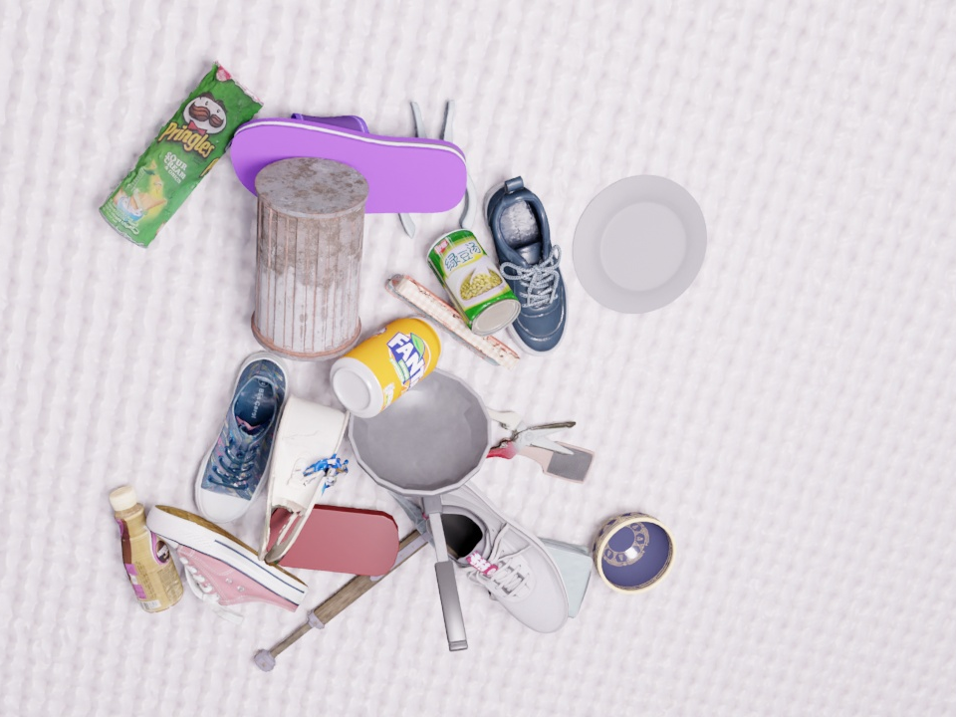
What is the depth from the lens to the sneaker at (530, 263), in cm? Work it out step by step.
Edge pixels: (511, 178), (548, 351)
True size across the line of sight: about 21.7 cm
Apparent size = sqrt((548 - 511)^2 + (351 - 178)^2) = 177 px
Focal length: about 910 px
Depth = focal length * true size / apparent size = 910 * 21.7 / 177 = 111.6 cm
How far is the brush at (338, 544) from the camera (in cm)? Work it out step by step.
Edge pixels: (288, 549), (395, 561)
True size across the line of sight: about 14.2 cm
Apparent size = sqrt((395 - 288)^2 + (561 - 549)^2) = 108 px
Depth = focal length * true size / apparent size = 910 * 14.2 / 108 = 119.6 cm
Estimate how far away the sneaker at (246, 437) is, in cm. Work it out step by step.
Edge pixels: (279, 356), (211, 521)
True size across the line of sight: about 22.3 cm
Apparent size = sqrt((279 - 211)^2 + (521 - 356)^2) = 178 px
Depth = focal length * true size / apparent size = 910 * 22.3 / 178 = 114.0 cm
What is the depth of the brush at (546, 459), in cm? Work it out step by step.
Edge pixels: (499, 442), (590, 468)
True size across the line of sight: about 12.7 cm
Apparent size = sqrt((590 - 499)^2 + (468 - 442)^2) = 95 px
Depth = focal length * true size / apparent size = 910 * 12.7 / 95 = 121.7 cm
